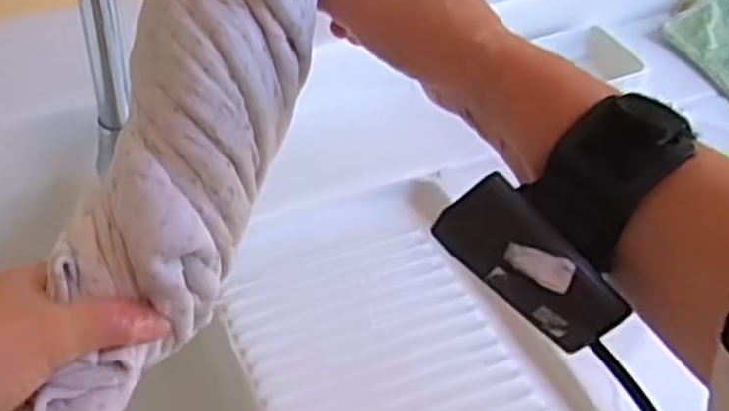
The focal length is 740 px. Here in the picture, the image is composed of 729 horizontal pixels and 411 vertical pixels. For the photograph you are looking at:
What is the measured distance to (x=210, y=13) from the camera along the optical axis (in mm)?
315

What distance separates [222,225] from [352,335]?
0.873ft

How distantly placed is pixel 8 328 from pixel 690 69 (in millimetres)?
682

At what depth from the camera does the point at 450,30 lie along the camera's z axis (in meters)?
0.331

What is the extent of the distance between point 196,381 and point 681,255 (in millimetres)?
398

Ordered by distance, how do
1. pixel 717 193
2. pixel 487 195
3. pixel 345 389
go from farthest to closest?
1. pixel 345 389
2. pixel 487 195
3. pixel 717 193

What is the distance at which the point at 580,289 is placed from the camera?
0.997ft

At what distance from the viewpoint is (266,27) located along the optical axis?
1.080 feet

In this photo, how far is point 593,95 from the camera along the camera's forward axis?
31.3cm

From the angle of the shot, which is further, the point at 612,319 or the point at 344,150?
the point at 344,150

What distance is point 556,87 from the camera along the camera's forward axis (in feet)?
1.032

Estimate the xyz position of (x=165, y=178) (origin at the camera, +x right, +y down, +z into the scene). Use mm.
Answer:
(-89, -12, 319)

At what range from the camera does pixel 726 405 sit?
288 mm

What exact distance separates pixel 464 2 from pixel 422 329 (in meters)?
0.304

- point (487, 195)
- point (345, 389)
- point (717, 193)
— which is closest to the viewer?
point (717, 193)

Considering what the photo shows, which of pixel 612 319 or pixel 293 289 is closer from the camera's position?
pixel 612 319

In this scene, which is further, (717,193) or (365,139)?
(365,139)

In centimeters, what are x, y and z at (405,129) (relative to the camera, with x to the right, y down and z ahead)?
(2.6, -5.9, 58.4)

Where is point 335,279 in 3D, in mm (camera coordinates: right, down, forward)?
(-27, 56, 588)

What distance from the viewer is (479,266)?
316 mm

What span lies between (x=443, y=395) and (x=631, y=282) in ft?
0.940

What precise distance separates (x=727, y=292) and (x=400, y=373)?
1.070ft

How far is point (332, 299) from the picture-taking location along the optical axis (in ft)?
1.923
